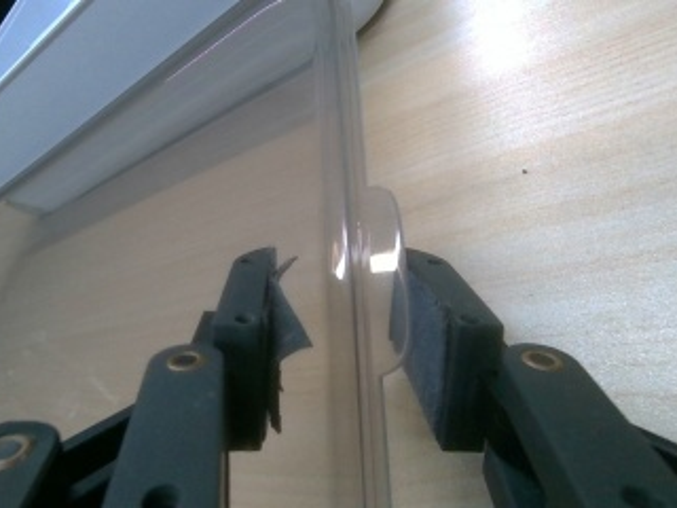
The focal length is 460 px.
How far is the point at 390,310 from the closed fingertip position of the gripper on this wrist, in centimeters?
1.7

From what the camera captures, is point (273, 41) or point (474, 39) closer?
point (474, 39)

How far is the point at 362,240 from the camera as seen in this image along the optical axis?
0.140 metres

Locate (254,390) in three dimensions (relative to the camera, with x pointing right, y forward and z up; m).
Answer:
(-0.014, 0.075, -0.023)

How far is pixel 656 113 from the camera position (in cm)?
12.4

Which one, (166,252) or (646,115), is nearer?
(646,115)

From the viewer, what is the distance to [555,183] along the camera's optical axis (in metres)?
0.129

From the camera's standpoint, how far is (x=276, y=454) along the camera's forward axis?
11.9 cm

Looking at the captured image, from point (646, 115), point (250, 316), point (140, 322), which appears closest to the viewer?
point (250, 316)

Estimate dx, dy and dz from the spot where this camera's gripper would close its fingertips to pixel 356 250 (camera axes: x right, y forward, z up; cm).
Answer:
(0.7, 2.7, 0.7)

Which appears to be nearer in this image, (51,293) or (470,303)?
(470,303)

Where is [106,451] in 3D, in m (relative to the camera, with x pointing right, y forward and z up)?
(-0.033, 0.062, -0.028)

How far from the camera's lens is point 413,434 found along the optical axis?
95mm

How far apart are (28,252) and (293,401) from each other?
0.256m

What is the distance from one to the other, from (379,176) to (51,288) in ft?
0.668

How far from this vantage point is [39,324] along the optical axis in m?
0.239

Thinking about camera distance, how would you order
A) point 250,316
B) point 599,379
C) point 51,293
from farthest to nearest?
point 51,293 → point 599,379 → point 250,316

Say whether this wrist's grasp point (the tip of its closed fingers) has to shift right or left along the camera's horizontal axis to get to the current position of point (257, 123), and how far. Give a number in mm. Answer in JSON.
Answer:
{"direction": "left", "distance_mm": 35}

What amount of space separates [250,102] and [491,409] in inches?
7.17

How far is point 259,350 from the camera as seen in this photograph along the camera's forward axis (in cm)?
7.4

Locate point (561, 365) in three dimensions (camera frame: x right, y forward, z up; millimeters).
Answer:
(33, 71, -16)

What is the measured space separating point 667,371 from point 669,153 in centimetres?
5.3

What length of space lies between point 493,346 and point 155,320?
0.154 meters

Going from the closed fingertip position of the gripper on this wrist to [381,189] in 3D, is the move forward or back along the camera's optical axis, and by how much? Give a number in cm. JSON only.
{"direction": "forward", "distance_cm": 3.1}

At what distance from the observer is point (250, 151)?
0.661 ft

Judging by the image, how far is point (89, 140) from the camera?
243mm

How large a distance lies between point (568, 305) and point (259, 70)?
0.533 ft
